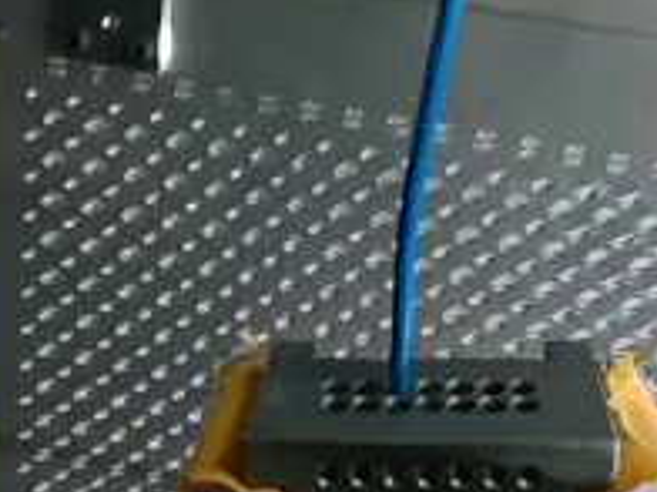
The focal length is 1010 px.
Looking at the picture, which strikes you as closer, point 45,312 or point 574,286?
point 574,286

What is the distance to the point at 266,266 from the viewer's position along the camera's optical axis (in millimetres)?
487

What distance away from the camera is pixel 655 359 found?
18.05 inches

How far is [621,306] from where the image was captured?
455 mm

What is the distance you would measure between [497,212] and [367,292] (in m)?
0.074

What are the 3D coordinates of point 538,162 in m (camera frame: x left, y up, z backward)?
(-0.093, 0.038, -0.445)

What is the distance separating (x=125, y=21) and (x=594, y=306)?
0.249 meters

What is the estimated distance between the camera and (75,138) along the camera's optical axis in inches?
19.29

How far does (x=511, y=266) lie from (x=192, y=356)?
0.166m

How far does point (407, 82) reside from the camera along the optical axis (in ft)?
1.470

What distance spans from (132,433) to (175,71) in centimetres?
18.9

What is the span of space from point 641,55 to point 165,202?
0.751 ft

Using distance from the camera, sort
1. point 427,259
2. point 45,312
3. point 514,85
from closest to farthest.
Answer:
point 514,85 < point 427,259 < point 45,312

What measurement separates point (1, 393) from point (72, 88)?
16.8cm

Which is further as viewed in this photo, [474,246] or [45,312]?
[45,312]

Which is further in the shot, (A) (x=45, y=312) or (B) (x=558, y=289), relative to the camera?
(A) (x=45, y=312)

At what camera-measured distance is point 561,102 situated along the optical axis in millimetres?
435

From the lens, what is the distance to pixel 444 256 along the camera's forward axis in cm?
46.7

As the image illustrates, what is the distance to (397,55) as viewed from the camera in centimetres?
44.6

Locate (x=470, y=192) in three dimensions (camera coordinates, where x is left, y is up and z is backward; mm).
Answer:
(-65, 25, -457)

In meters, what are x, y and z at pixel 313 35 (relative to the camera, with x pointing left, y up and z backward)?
(0.006, 0.094, -0.451)

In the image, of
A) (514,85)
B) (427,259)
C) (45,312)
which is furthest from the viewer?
(45,312)

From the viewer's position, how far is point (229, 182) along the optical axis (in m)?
0.479
